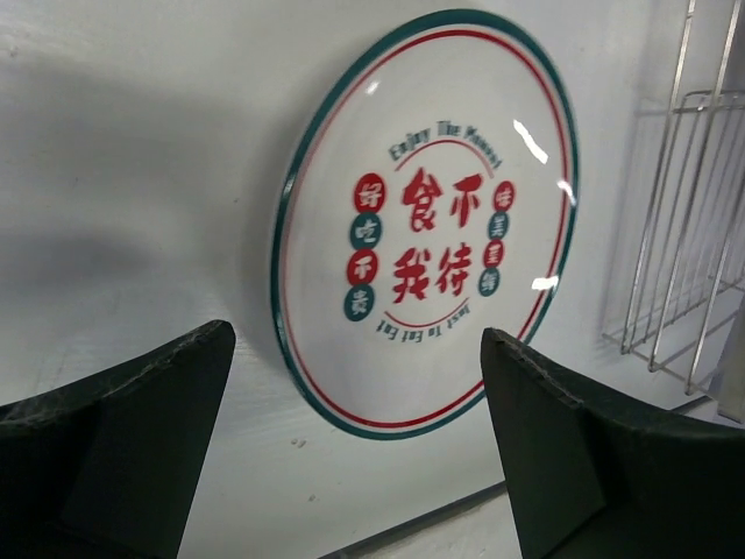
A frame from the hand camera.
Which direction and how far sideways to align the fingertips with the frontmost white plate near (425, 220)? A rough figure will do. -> Right: 3 centimeters
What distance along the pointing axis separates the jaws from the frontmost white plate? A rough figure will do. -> Roughly 9 centimeters
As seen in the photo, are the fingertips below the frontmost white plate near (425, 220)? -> Yes
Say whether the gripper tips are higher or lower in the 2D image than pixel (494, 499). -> Higher
